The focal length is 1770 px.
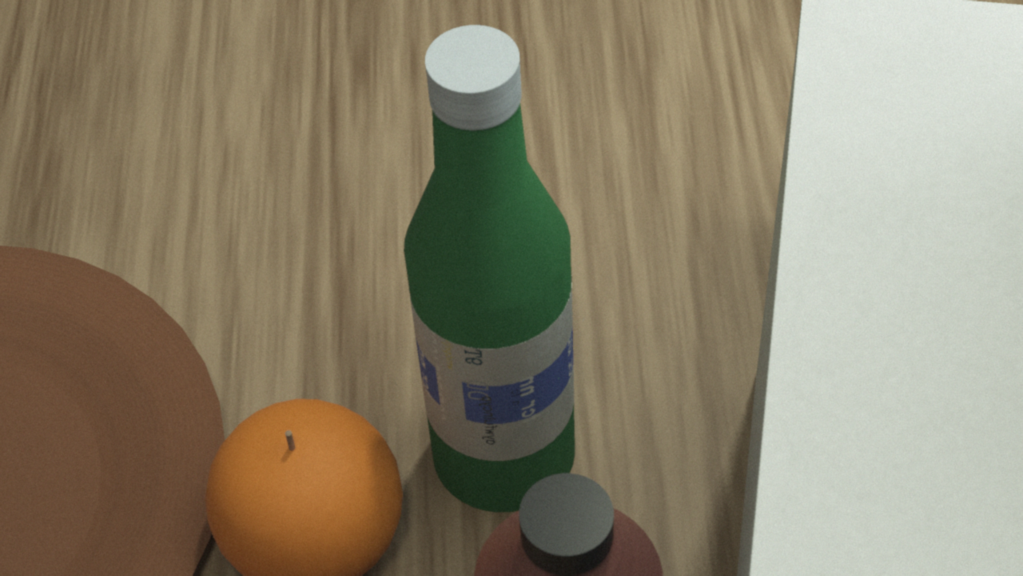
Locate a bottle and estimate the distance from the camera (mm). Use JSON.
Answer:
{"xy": [489, 284], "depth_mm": 610}

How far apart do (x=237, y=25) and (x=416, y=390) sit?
0.249m

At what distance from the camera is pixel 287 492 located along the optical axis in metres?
0.656

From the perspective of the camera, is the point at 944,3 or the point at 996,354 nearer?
the point at 996,354

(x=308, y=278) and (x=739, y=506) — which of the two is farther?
(x=308, y=278)

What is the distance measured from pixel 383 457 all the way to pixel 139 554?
0.111 metres

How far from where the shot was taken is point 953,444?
0.476m

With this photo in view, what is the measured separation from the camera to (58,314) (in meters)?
0.783

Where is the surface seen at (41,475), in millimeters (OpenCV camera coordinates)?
(-197, 78, 740)

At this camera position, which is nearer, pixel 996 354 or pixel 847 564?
pixel 847 564

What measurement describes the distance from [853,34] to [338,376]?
0.297 meters

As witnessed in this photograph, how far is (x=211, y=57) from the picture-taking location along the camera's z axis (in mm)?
893

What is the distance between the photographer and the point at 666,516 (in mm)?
721

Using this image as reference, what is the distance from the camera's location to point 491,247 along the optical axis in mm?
602

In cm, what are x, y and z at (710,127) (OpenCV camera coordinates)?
(9.6, -7.7, 85.0)

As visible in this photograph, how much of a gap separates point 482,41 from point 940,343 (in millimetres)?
174

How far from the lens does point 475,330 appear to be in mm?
626

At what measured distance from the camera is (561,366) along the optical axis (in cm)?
66.7
